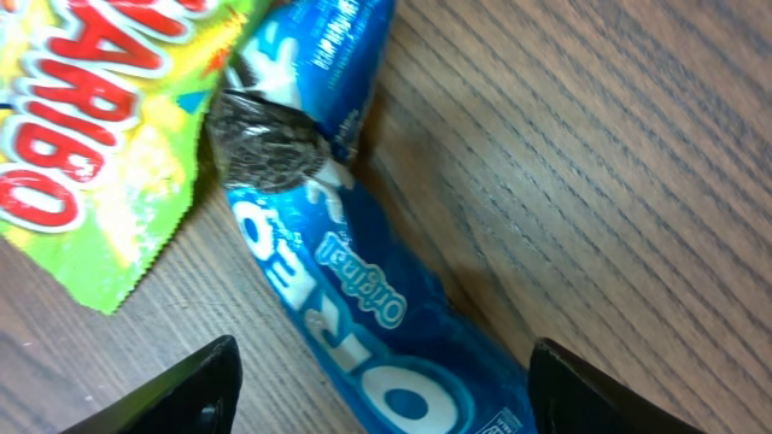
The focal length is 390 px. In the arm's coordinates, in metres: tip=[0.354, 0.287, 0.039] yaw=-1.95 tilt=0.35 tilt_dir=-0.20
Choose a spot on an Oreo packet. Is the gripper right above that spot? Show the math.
Oreo packet: pixel (425, 377)
Where the gripper would land: (384, 344)
Error right in the image ≈ 0.011 m
Error up in the image ≈ -0.009 m
Image right, in the arm's axes = (cos(yaw), sin(yaw)) = (cos(-1.95), sin(-1.95)) = (-0.370, -0.929)
Image up, in the arm's axes = (-sin(yaw), cos(yaw)) = (0.929, -0.370)
Move = error right * image right + error up * image up = 0.011 * (-0.370, -0.929) + (-0.009) * (0.929, -0.370) = (-0.012, -0.007) m
Goal = tip + move = (0.354, 0.287) + (-0.012, -0.007) = (0.342, 0.280) m
Distance to move = sqrt((-0.012)^2 + (-0.007)^2) = 0.014 m
Lined up (within 0.02 m)? 0.014 < 0.02, so yes
